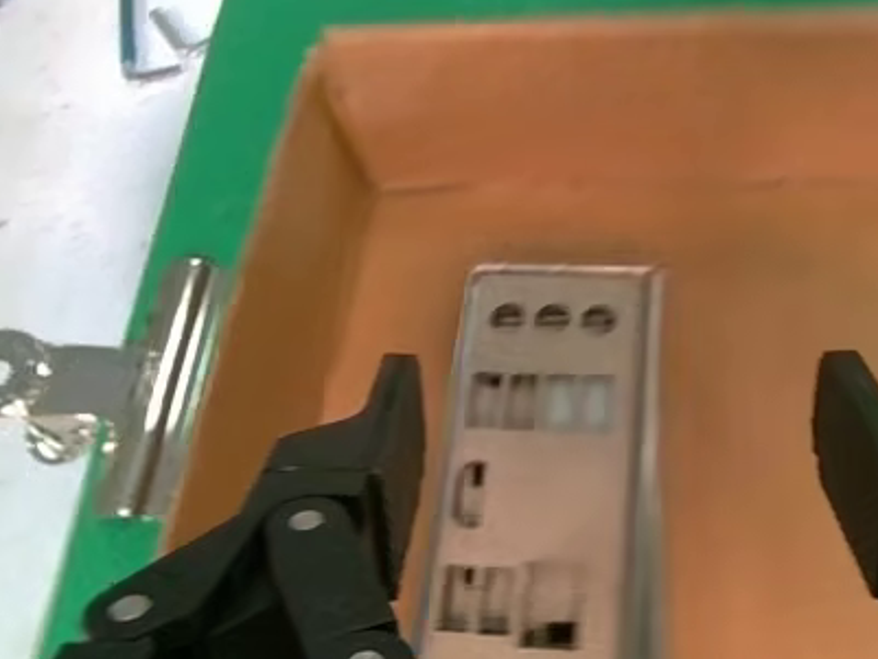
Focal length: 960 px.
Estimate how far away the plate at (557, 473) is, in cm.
21.1
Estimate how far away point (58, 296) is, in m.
0.406
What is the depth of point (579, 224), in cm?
25.8
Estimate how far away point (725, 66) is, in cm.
22.9
